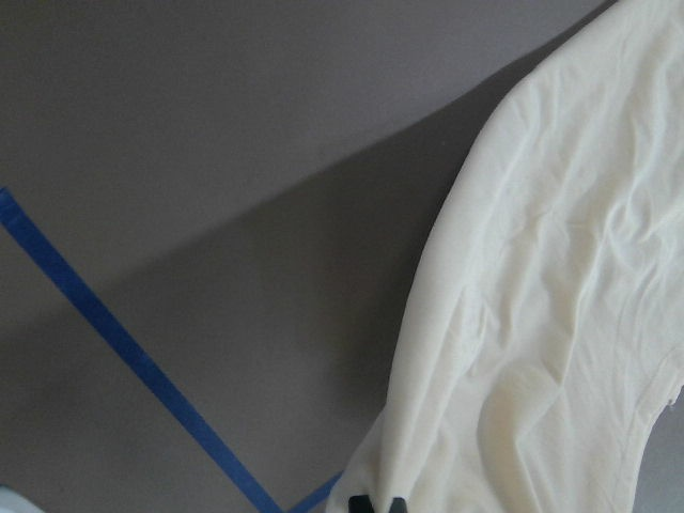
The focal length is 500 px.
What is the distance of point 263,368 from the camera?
0.262 meters

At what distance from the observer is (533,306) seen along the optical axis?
0.311 m

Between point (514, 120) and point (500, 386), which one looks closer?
point (514, 120)

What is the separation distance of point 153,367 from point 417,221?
0.155 meters

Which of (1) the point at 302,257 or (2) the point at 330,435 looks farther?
(2) the point at 330,435

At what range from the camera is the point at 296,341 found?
266mm

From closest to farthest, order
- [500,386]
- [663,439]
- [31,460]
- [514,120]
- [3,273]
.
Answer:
[3,273] → [31,460] → [514,120] → [500,386] → [663,439]

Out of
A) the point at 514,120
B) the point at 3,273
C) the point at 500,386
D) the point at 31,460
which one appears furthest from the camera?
the point at 500,386

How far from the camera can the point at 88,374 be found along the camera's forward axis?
22.8 cm

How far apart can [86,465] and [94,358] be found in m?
0.057

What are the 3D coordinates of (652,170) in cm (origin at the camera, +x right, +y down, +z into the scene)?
(20.7, -5.9, 33.1)

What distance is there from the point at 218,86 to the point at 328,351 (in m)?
0.146

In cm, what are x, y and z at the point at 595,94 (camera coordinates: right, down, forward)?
(15.2, -9.9, 29.8)

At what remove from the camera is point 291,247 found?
251 mm

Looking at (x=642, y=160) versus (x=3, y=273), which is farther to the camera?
(x=642, y=160)

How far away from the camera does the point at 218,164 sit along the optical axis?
22.8 cm

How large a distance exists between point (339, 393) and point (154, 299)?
0.117 metres

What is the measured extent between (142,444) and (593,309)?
0.291 meters

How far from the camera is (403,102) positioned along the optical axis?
25.5 cm

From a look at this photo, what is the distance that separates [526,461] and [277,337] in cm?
18.6

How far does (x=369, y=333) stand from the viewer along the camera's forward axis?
282mm

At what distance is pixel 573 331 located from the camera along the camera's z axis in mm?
327

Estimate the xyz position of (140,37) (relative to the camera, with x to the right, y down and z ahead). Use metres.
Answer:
(-0.083, -0.091, 0.204)
